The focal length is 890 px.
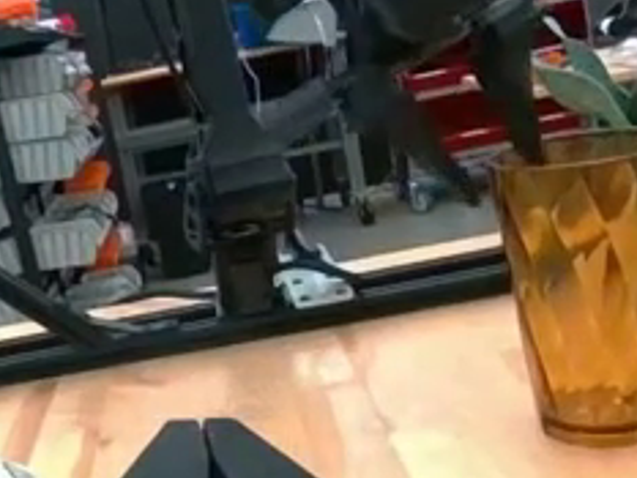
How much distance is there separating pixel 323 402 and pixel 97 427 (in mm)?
161

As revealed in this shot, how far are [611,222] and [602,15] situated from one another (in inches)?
115.05

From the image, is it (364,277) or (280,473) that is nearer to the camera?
(280,473)

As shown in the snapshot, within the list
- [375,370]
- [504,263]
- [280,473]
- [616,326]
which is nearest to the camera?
[280,473]

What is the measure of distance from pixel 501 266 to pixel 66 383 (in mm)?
368

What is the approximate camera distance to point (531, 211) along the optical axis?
48.8cm

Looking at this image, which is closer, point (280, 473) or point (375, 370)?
point (280, 473)

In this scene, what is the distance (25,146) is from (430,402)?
226.2 cm

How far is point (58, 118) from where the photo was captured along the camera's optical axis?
262.2 centimetres

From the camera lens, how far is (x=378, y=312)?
749 mm

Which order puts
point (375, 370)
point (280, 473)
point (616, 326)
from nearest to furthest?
point (280, 473) → point (616, 326) → point (375, 370)

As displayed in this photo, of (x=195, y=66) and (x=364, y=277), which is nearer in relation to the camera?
(x=195, y=66)

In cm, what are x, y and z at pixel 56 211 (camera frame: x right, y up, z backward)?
(-85.4, 9.3, -278.7)

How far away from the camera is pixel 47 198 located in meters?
2.772

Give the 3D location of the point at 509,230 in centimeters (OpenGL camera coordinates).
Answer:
(9.7, 0.3, -50.6)

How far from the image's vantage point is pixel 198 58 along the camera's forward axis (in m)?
0.702

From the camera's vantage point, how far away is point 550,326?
0.504 m

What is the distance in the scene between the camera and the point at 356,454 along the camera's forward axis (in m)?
0.525

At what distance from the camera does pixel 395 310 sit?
75.0 centimetres

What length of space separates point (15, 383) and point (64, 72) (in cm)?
210.8

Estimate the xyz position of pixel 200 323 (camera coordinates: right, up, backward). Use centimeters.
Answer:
(-10.1, -7.2, -74.6)

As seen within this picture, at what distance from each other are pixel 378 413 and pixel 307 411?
0.048 m

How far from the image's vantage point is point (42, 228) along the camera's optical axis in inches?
106.60
